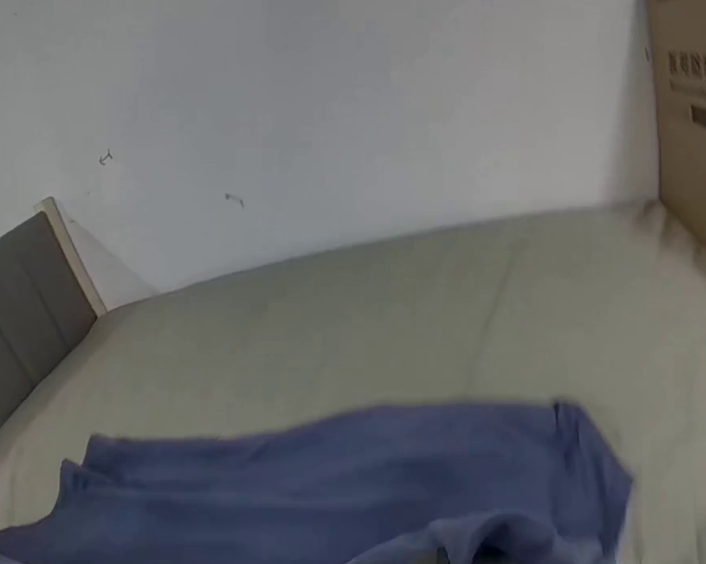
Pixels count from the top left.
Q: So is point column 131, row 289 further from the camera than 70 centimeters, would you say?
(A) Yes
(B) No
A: A
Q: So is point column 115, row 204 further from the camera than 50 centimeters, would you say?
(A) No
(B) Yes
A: B
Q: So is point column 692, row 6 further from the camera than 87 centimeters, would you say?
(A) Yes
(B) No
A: B
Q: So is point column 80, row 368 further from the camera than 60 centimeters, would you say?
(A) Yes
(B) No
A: A
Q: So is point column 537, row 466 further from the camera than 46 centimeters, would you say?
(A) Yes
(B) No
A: B
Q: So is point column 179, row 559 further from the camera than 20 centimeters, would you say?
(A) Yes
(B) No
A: A
